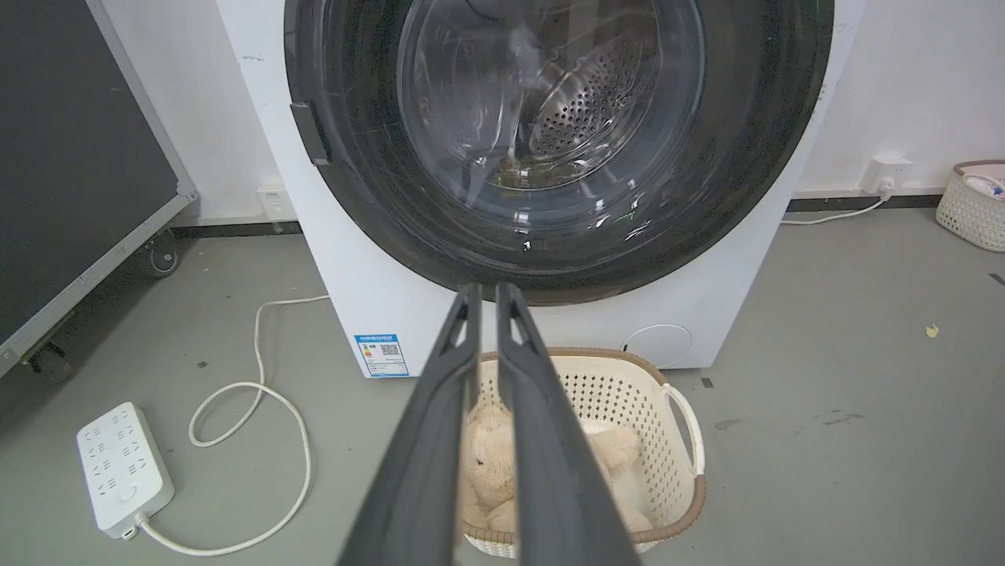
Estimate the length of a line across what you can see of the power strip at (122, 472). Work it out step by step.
Real size ≈ 11.7 cm
Edges: (88, 487), (160, 456)
Apparent size = sqrt((160 - 88)^2 + (487 - 456)^2) = 78 px
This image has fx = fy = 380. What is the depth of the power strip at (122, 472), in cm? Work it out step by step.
Depth = focal length * real size / apparent size = 380 * 11.7 / 78 = 57.0 cm
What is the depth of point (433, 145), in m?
0.44
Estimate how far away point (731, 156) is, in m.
0.38
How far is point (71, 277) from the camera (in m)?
0.74
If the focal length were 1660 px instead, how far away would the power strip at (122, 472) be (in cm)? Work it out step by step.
Depth = focal length * real size / apparent size = 1660 * 11.7 / 78 = 249.0 cm
